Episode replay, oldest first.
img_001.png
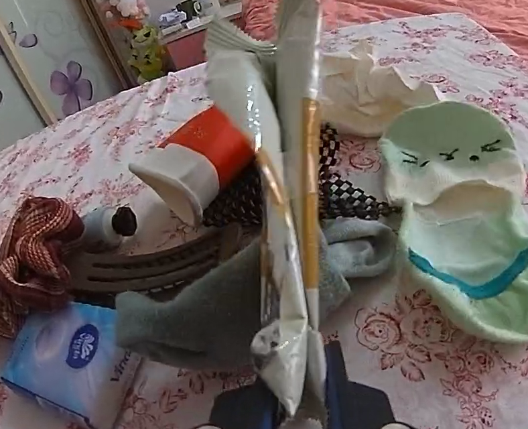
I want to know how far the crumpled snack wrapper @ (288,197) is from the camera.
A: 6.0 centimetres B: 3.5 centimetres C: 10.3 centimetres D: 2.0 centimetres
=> C
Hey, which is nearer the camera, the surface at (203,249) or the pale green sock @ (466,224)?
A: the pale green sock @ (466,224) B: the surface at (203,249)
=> A
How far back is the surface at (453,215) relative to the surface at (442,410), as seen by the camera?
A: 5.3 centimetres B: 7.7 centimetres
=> A
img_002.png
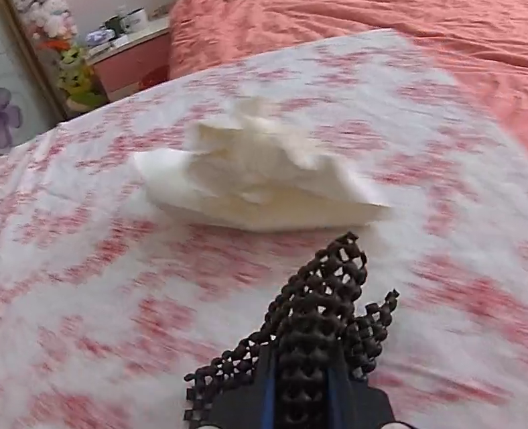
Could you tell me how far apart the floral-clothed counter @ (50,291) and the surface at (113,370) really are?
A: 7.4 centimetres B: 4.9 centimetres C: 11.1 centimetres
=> A
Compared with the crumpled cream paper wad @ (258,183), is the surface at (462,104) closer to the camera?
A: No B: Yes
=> A
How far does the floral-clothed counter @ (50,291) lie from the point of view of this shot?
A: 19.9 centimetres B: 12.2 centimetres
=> A
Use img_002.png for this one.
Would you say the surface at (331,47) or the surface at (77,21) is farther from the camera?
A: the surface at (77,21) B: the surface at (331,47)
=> A
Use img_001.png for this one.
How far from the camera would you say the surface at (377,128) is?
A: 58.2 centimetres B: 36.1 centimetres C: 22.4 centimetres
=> C
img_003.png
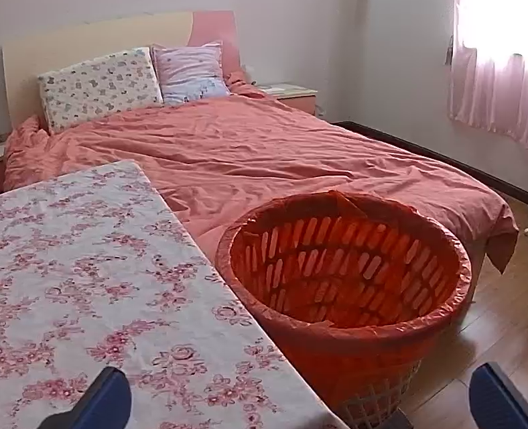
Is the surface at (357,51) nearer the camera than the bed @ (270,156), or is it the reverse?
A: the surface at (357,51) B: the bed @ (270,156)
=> B
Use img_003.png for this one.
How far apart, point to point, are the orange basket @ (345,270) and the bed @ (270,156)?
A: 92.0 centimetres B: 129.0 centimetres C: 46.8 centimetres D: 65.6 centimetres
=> A
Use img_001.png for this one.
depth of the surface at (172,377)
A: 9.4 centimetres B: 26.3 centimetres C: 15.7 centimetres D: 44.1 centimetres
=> C
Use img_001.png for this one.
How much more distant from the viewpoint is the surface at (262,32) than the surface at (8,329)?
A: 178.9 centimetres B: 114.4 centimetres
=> B
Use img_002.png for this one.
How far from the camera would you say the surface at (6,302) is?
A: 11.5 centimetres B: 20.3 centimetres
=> B
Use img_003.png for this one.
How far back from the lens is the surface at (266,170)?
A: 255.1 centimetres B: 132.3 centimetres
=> B
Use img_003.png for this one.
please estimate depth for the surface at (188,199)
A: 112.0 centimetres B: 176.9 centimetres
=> A
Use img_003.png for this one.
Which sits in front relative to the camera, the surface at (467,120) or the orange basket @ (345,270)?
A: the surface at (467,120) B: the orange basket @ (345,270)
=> B
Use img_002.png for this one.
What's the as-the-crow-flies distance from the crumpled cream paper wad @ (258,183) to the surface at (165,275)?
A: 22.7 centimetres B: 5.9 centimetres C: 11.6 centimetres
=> B
